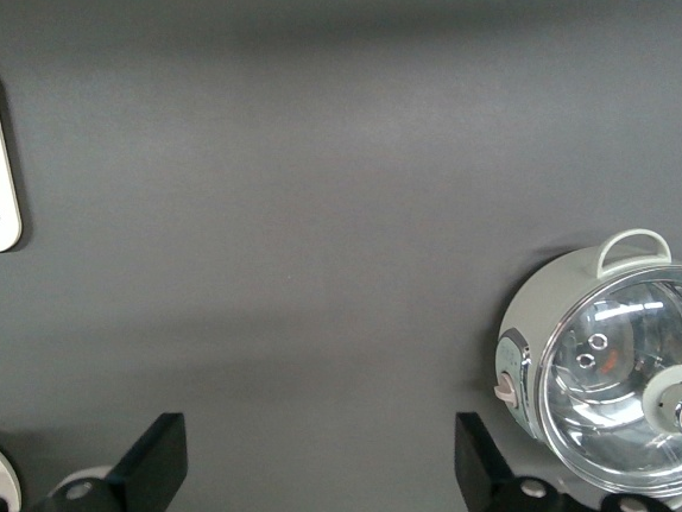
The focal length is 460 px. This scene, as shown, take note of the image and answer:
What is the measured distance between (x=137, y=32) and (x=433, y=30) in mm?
334

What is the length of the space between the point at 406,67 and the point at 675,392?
421mm

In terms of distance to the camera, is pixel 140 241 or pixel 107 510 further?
pixel 140 241

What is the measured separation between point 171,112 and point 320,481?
0.506 meters

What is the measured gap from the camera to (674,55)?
20.40 inches

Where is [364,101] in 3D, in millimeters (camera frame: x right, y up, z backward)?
(27, 177, -531)

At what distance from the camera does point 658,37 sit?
20.29 inches

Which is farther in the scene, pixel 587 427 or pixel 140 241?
pixel 140 241

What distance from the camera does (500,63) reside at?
1.713ft

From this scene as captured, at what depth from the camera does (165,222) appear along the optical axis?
1.827 ft

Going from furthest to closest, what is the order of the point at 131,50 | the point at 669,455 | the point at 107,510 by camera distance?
the point at 131,50
the point at 669,455
the point at 107,510

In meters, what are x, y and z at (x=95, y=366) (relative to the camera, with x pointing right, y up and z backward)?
(-0.317, -0.143, -0.588)

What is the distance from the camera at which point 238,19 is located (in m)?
0.519

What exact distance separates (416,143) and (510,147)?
0.110 m

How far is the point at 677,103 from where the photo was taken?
0.526m

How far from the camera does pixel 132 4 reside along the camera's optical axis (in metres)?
0.518

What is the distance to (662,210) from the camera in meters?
0.547
